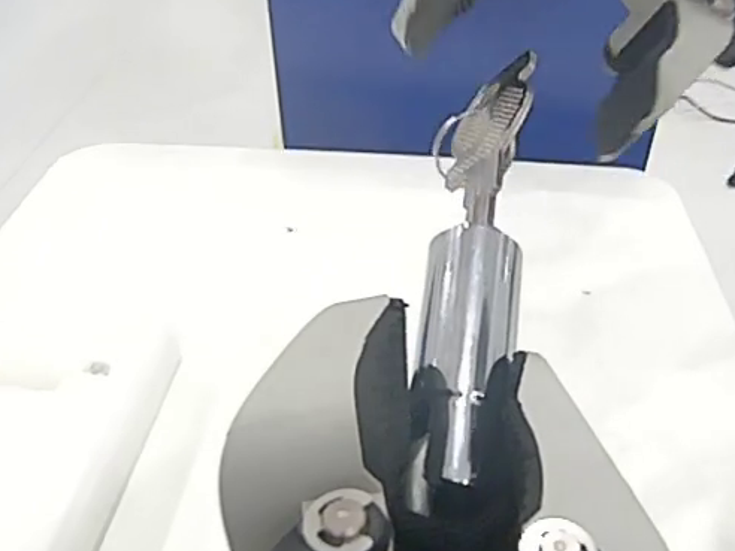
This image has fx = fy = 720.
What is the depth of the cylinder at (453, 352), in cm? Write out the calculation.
Real size ~ 1.5 cm
Opposite edges: (418, 350), (502, 356)
Size in pixels = sqrt((502 - 418)**2 + (356 - 350)**2) = 84 px
Depth = focal length * real size / size in pixels = 720 * 1.5 / 84 = 12.9 cm
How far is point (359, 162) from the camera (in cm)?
69.7
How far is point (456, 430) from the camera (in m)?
0.115
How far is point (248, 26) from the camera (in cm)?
256.6
